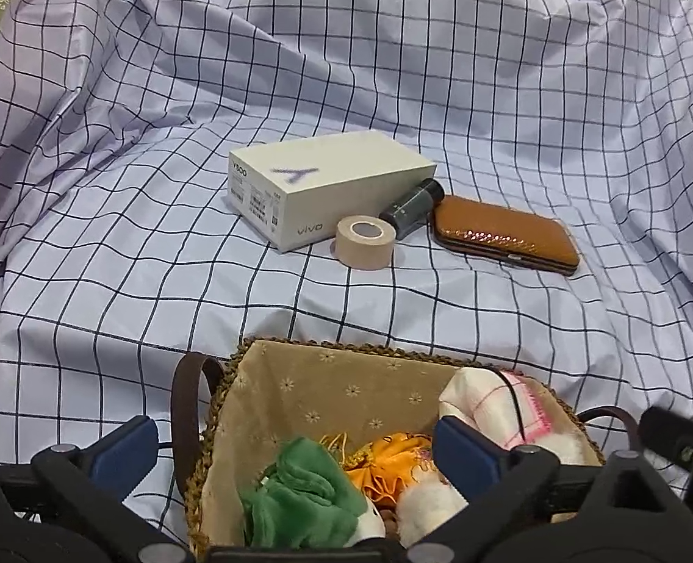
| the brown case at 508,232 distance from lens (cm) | 42.0 |
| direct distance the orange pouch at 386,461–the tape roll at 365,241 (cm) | 16.9 |
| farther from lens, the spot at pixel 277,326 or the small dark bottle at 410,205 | small dark bottle at 410,205 |
